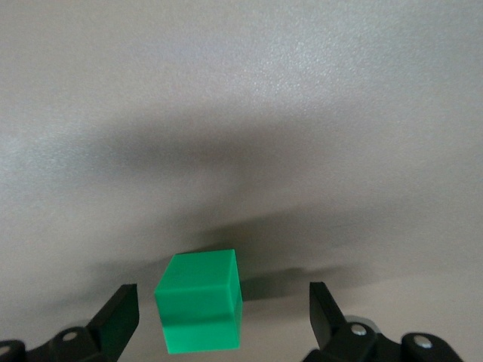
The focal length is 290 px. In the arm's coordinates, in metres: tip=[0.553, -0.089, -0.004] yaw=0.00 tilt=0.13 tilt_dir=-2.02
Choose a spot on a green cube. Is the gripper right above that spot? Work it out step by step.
Green cube: at (200, 309)
Spot straight below the gripper: (224, 288)
Gap right in the picture ≈ -0.008 m
Gap up in the picture ≈ 0.007 m (measured parallel to the ground, though from here the point appears below the landing spot)
Picture right, in the arm's axes = (cos(yaw), sin(yaw)) = (cos(0.00), sin(0.00)) = (1.000, 0.000)
Picture up, in the arm's axes = (-sin(yaw), cos(yaw)) = (0.000, 1.000)
Move = gap right × picture right + gap up × picture up = -0.008 × (1.000, 0.000) + 0.007 × (0.000, 1.000) = (-0.008, 0.007) m
Target = tip + move = (0.553, -0.089) + (-0.008, 0.007) = (0.545, -0.082) m
Length of the move = √((-0.008)² + 0.007²) = 0.011 m
Lined up (within 0.02 m)? 0.011 < 0.02, so yes
